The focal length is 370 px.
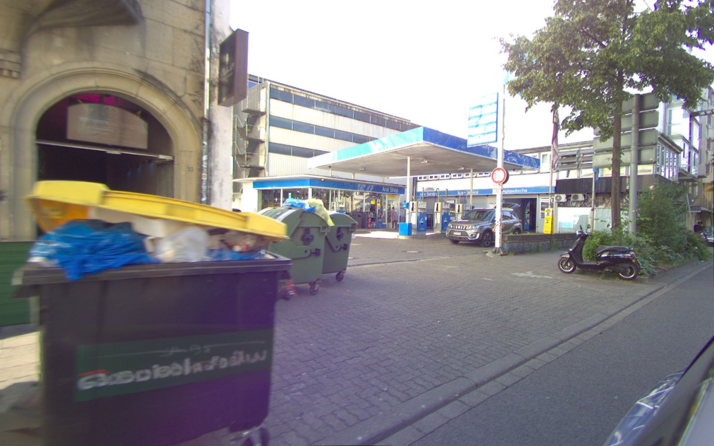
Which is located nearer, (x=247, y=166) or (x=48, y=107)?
(x=48, y=107)

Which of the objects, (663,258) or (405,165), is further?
(405,165)

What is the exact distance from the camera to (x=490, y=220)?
50.7 feet

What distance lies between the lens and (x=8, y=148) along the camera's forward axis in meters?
4.78

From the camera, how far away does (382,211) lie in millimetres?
26868

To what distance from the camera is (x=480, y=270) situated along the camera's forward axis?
9791 mm

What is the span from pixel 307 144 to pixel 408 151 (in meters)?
15.5

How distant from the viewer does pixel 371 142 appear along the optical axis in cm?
1785

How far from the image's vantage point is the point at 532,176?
3161 cm

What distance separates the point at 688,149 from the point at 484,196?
17.1 m

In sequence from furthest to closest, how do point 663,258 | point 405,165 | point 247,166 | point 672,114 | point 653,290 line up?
1. point 672,114
2. point 247,166
3. point 405,165
4. point 663,258
5. point 653,290

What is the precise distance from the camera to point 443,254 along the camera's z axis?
39.6ft

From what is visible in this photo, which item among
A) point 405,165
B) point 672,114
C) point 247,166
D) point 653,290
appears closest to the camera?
point 653,290

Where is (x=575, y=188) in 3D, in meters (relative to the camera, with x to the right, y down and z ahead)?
(17.50, -2.27, 28.96)

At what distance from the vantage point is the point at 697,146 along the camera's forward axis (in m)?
35.5

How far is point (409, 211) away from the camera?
61.3 ft

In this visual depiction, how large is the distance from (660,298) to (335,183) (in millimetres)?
18758

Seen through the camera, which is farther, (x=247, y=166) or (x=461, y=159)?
(x=247, y=166)

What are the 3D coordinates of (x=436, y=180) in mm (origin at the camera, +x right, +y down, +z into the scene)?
(8941, -3920, 39284)

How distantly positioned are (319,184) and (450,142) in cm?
975

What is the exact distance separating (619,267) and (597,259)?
539mm

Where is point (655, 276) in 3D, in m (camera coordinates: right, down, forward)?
(7.84, 1.43, 9.53)

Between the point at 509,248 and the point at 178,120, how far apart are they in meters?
11.9
